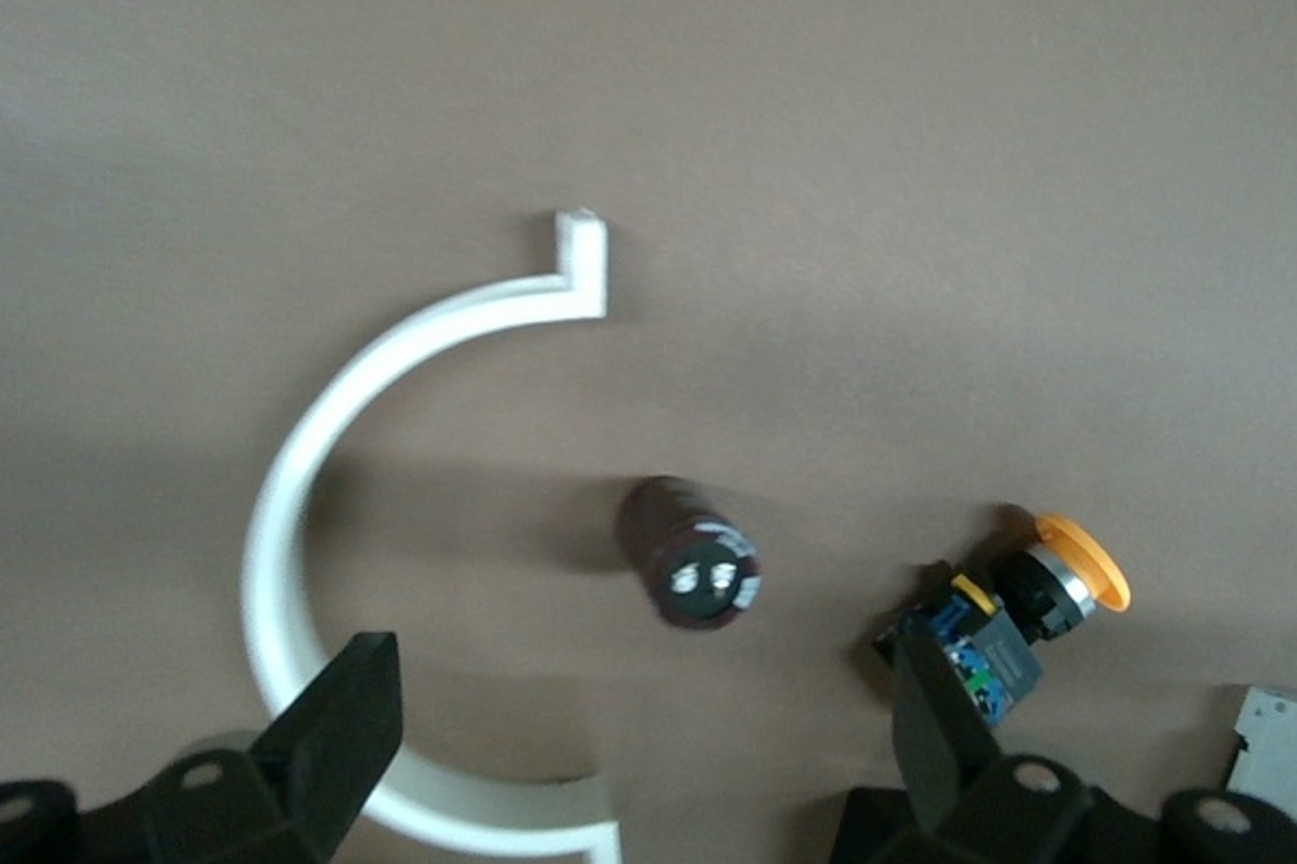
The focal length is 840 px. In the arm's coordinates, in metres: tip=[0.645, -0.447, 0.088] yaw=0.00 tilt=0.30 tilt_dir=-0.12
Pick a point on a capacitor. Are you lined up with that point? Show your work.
Capacitor: pixel (693, 553)
Where the gripper would land: (578, 543)
Gap right in the image ≈ 0.022 m
Gap up in the image ≈ 0.010 m
Image right, in the arm's axes = (cos(yaw), sin(yaw)) = (cos(0.00), sin(0.00)) = (1.000, 0.000)
Image up, in the arm's axes = (-sin(yaw), cos(yaw)) = (0.000, 1.000)
Move = gap right × image right + gap up × image up = 0.022 × (1.000, 0.000) + 0.010 × (0.000, 1.000) = (0.022, 0.010) m
Goal = tip + move = (0.645, -0.447) + (0.022, 0.010) = (0.667, -0.437) m
Length of the move = √(0.022² + 0.010²) = 0.024 m
Lined up (within 0.02 m)? 0.024 ≥ 0.02, so no
